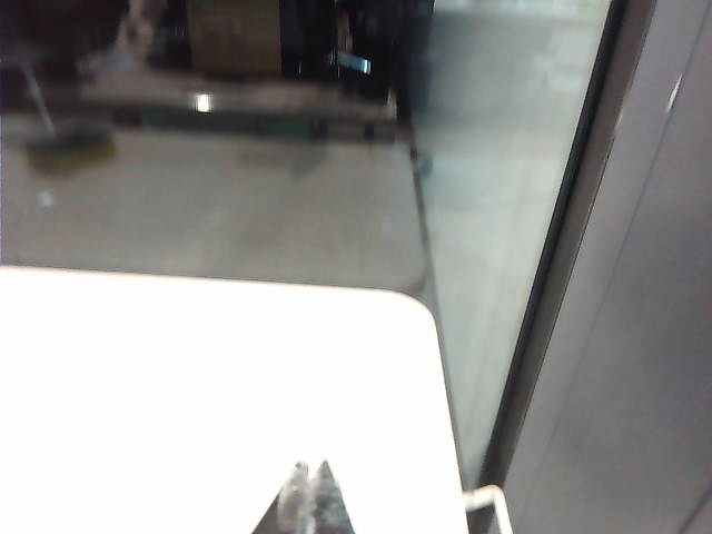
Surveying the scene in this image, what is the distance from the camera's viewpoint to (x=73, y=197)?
17.83 inches

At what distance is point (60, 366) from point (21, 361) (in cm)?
3.1

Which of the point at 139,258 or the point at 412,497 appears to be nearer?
the point at 412,497

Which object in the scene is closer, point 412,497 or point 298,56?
point 412,497

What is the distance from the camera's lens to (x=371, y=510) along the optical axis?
301 mm

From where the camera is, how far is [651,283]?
0.43m

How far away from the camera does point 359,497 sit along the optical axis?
0.31 meters

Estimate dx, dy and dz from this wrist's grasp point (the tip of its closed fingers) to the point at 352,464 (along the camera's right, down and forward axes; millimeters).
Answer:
(2, 91, 231)

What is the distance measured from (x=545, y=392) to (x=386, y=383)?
0.656 ft

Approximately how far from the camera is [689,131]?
36.2 centimetres

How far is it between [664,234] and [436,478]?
26.5cm

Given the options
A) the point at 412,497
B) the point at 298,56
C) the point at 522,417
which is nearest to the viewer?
the point at 412,497

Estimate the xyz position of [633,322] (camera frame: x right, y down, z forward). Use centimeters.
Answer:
(24.0, 5.0, 45.1)

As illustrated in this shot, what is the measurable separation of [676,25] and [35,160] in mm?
503

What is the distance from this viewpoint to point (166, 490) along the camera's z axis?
304 millimetres

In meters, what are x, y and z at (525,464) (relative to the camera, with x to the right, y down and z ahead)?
(0.180, 0.220, 0.561)

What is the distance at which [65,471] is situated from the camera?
1.017ft

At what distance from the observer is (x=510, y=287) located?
518 millimetres

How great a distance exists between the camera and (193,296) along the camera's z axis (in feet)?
1.55

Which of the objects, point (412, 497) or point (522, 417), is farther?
point (522, 417)

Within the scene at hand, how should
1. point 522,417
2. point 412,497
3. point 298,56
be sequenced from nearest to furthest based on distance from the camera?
1. point 412,497
2. point 298,56
3. point 522,417

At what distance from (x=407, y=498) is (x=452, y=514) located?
0.090ft

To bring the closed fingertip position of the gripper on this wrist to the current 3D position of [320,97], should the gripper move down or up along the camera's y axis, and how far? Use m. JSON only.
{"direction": "up", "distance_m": 0.174}

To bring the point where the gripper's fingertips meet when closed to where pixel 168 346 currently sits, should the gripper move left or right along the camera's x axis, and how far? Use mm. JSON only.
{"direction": "left", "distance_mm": 148}

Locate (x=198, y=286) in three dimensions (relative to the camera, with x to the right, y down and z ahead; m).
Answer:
(-0.157, 0.020, 0.486)

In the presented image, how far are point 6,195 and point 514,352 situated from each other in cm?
52.2

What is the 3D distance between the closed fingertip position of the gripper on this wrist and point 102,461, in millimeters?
283
